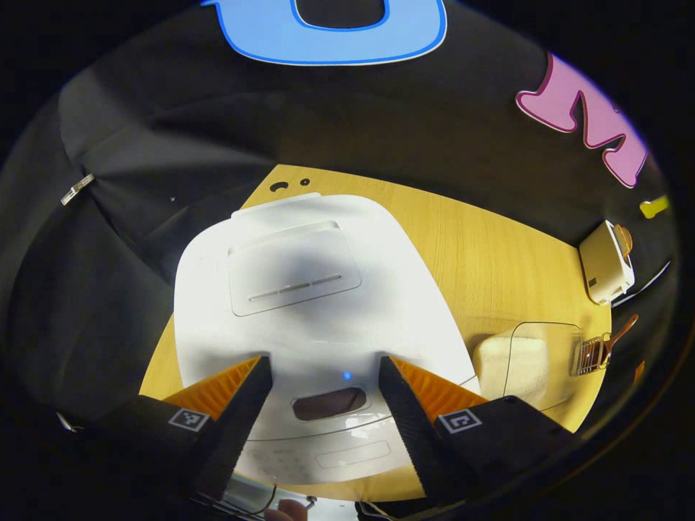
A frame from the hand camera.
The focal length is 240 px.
What is the depth value of the closed white plastic rice cooker at (x=306, y=303)? A rough figure will do.
Around 7 inches.

What is the depth value of the spot at pixel (x=239, y=119)? A rough figure will do.
Around 13 inches.

What is the depth value of the spot at pixel (x=352, y=95)? A rough figure will do.
Around 11 inches.

What is the depth value of the spot at pixel (x=163, y=153)? A rough figure will do.
Around 14 inches.

What is the depth value of the spot at pixel (x=309, y=373)? A rough figure will do.
Around 5 inches.

What is the depth value of the spot at pixel (x=189, y=206)? A rough figure will do.
Around 21 inches.

